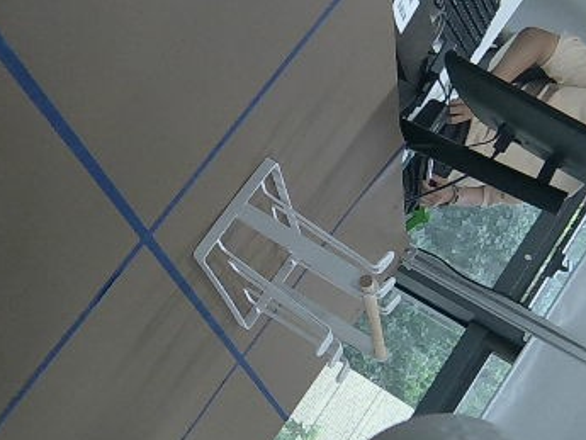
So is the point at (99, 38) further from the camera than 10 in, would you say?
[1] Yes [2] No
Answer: 1
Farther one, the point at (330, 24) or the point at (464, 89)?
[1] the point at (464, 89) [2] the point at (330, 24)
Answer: 1
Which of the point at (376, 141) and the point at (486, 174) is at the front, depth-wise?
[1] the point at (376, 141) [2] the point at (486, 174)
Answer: 1
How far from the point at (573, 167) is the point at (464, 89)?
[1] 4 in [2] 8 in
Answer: 2
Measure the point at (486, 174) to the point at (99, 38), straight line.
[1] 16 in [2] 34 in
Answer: 2
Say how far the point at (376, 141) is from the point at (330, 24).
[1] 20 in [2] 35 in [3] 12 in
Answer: 3
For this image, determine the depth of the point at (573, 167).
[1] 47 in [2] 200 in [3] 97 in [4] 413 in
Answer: 1
